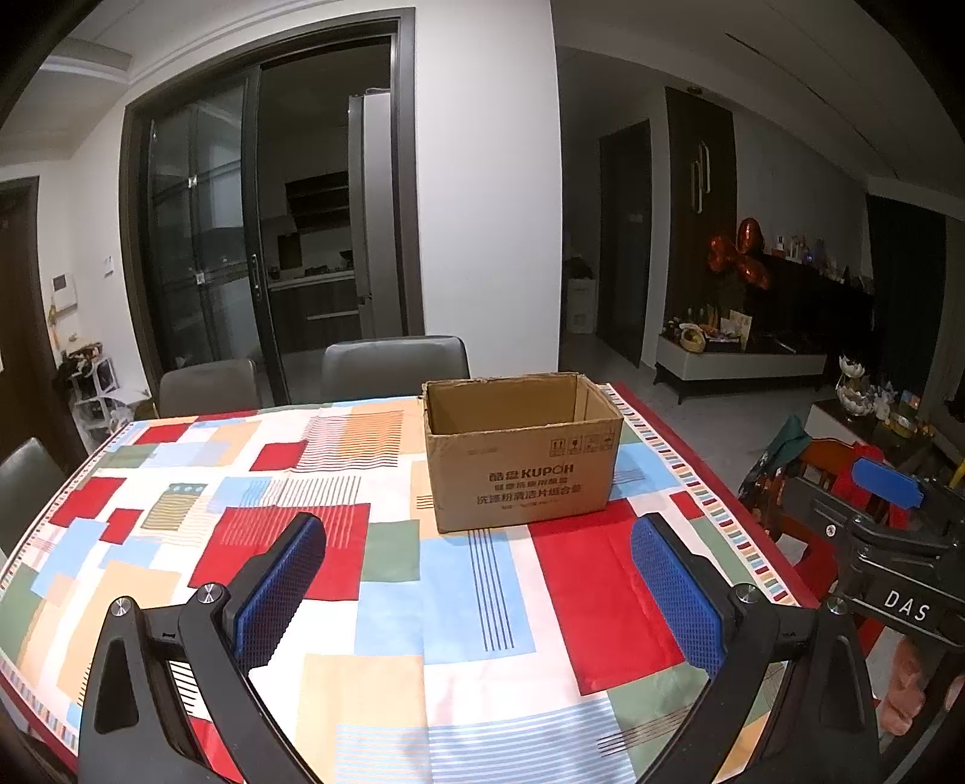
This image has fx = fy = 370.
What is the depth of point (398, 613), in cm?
35.4
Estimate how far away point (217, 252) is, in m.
1.322
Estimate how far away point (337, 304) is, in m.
3.266
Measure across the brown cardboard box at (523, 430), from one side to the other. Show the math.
Real size ≈ 20.5 cm
Opposite edges: (520, 377), (530, 521)
Size in pixels = sqrt((530 - 520)^2 + (521 - 377)^2) = 144 px
